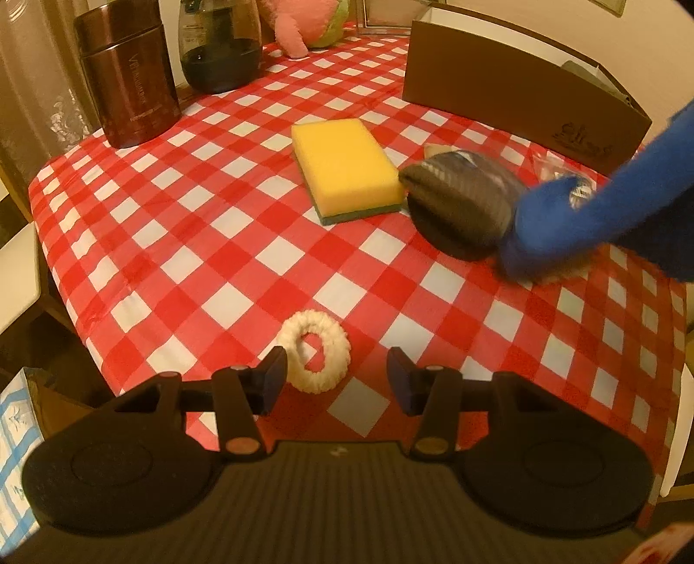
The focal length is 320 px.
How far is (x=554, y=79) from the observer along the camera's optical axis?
261 millimetres

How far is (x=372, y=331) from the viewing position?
8.02 inches

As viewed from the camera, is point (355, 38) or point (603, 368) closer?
point (603, 368)

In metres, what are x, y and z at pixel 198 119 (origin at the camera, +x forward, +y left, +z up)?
(0.350, 0.178, 0.198)

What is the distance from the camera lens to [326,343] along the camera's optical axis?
0.191 metres

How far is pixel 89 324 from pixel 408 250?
255 millimetres

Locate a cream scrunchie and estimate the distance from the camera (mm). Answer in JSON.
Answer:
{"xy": [312, 350], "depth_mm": 195}

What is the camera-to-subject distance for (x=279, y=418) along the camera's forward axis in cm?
17.1

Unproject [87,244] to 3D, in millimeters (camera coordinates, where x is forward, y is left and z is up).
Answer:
(235, 234, 29)

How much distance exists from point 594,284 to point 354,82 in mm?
396

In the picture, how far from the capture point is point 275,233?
246mm

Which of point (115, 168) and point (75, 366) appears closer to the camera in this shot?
point (115, 168)

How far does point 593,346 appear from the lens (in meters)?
0.195

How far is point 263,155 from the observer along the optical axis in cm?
30.3

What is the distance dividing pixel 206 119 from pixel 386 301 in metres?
0.320

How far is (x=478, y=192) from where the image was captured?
201 millimetres

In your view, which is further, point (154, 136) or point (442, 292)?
point (154, 136)

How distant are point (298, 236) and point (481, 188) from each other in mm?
140
